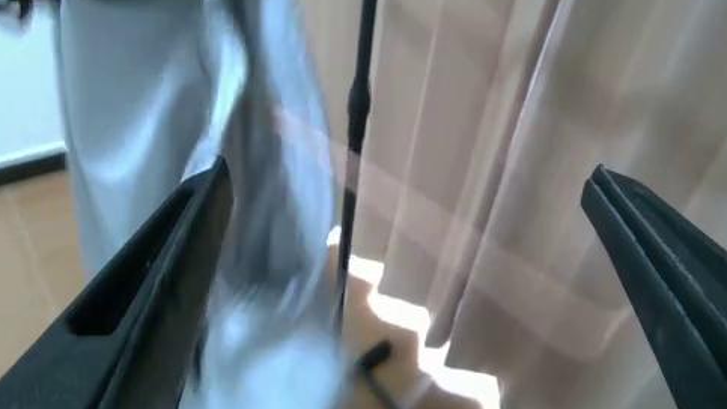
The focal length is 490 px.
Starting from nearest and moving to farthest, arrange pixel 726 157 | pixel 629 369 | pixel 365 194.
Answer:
pixel 726 157 → pixel 629 369 → pixel 365 194

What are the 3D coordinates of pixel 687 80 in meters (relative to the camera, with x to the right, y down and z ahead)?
(0.407, -0.156, 0.602)

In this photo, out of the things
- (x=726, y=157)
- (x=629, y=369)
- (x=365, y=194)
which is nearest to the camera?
(x=726, y=157)

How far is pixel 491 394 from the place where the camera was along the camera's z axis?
1.19 meters

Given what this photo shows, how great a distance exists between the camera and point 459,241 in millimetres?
1058

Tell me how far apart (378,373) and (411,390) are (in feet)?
0.30

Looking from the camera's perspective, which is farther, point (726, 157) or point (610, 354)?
point (610, 354)

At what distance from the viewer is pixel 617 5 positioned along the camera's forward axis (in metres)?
0.62

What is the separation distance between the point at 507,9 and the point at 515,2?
1.5 cm

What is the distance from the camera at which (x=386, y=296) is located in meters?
1.36

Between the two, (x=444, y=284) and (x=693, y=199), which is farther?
(x=444, y=284)

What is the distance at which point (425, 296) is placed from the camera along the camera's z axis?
1.23m

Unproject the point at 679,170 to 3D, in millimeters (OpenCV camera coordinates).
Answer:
(434, -46, 658)

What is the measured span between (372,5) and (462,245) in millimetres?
523

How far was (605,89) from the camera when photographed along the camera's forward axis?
681 mm

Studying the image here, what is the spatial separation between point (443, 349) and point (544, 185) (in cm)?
61.5

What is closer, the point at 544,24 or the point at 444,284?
the point at 544,24

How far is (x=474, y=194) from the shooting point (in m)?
0.96

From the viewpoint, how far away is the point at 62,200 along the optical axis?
1638 millimetres

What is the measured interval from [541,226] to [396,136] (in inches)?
14.43

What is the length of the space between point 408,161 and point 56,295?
104.8cm

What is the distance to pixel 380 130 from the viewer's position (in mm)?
1078

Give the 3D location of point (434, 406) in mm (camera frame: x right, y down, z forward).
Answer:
(170, 483, 1168)
